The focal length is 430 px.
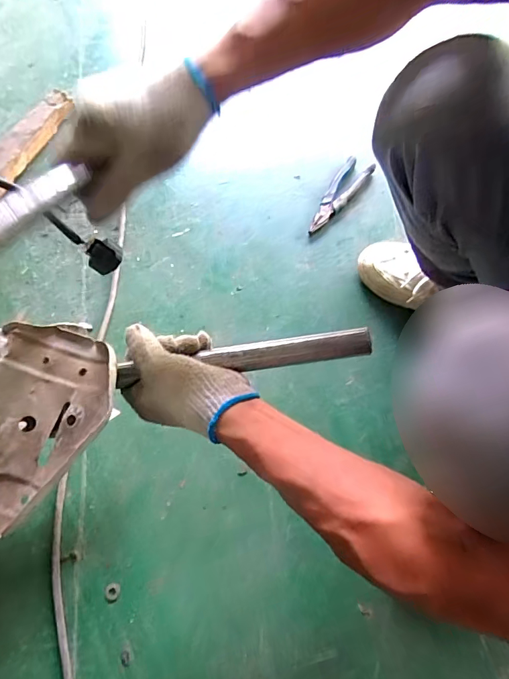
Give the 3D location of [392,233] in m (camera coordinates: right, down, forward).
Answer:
(0.254, -0.194, 0.789)

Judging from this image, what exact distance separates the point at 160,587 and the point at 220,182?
26.88 inches

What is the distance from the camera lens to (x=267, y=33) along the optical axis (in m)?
0.325

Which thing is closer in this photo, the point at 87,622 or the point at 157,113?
the point at 157,113

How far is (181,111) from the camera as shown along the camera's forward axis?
32.2cm

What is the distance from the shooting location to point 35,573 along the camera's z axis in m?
0.566

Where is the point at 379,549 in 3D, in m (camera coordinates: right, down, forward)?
(0.089, 0.149, 0.306)

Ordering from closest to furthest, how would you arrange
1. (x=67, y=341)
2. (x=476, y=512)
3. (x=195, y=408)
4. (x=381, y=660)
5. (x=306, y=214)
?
(x=476, y=512) → (x=195, y=408) → (x=67, y=341) → (x=381, y=660) → (x=306, y=214)

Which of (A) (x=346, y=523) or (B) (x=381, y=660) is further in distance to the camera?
(B) (x=381, y=660)

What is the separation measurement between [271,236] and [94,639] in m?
0.658

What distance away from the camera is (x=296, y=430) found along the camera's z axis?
1.188ft

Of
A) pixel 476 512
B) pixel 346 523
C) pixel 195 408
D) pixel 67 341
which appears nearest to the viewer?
pixel 476 512

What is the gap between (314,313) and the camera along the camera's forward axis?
0.715 meters

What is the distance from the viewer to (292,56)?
343mm

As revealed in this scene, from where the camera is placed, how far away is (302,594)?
0.549 m

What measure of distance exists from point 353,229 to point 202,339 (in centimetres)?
47.9

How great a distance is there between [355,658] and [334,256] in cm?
59.0

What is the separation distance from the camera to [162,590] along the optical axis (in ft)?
1.843

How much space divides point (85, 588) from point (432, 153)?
25.16 inches

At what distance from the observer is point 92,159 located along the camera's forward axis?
31.7 centimetres

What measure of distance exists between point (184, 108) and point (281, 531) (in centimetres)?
50.8

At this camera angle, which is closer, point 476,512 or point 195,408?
point 476,512

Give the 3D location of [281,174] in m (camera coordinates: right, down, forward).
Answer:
(0.052, -0.322, 0.834)
